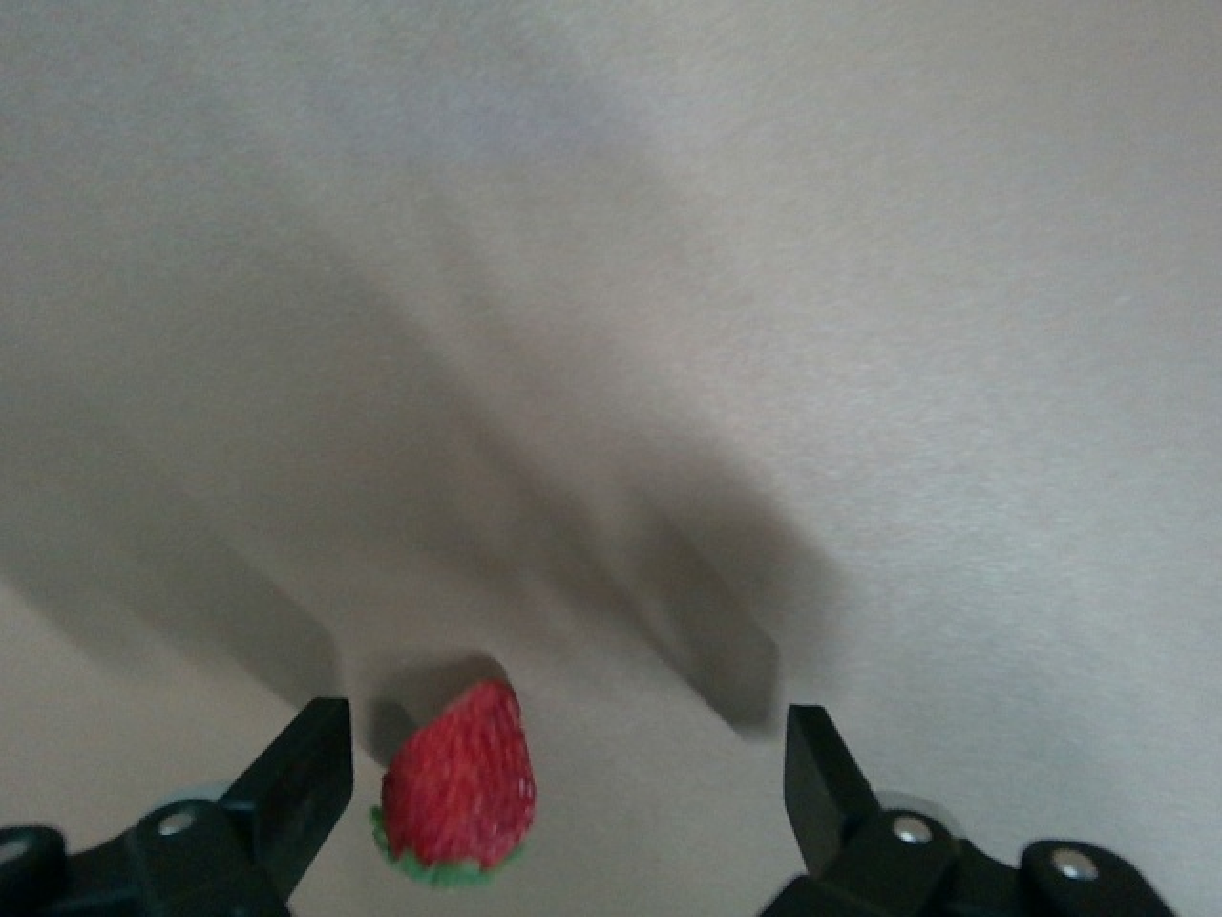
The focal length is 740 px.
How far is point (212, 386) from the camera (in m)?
0.14
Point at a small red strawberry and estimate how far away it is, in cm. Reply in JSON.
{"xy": [455, 812], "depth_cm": 13.4}
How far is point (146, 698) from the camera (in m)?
0.16
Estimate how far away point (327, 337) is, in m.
0.14
